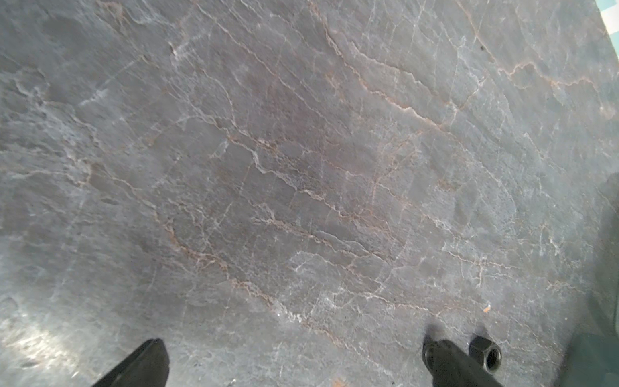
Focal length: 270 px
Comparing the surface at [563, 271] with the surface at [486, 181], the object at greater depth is the surface at [563, 271].
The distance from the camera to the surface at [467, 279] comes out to 0.21m.
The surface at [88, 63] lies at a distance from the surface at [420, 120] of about 0.19m.
